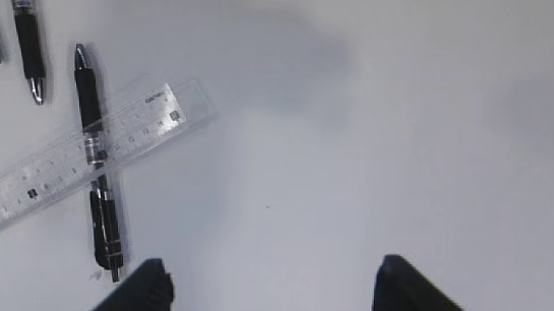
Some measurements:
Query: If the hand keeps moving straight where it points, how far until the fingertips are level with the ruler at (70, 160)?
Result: Approximately 183 mm.
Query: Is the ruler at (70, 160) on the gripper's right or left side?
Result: Left.
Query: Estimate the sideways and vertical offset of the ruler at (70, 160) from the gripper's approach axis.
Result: 117 mm left; 49 mm down.
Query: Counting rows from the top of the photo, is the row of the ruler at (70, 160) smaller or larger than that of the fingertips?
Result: Smaller.
